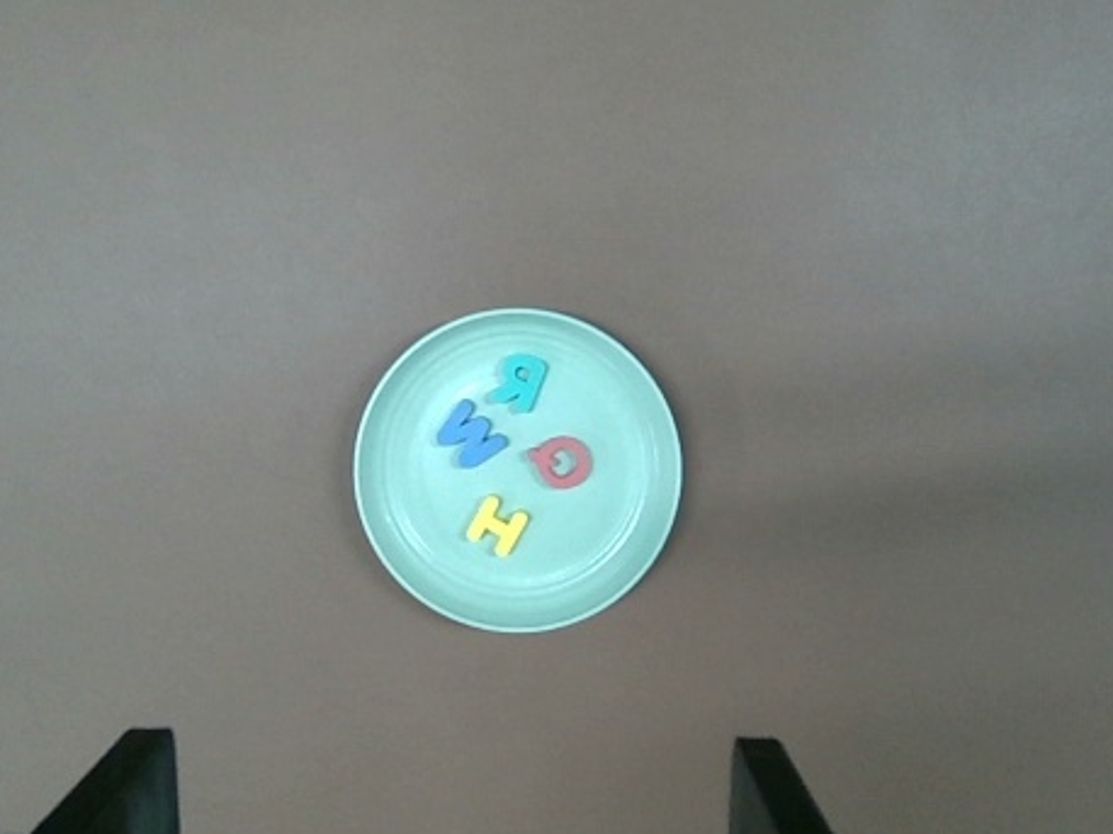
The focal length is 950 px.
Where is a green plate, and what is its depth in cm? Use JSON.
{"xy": [516, 472], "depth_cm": 59.6}
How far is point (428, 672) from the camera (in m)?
0.620
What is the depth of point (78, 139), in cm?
58.3
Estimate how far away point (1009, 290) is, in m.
0.586
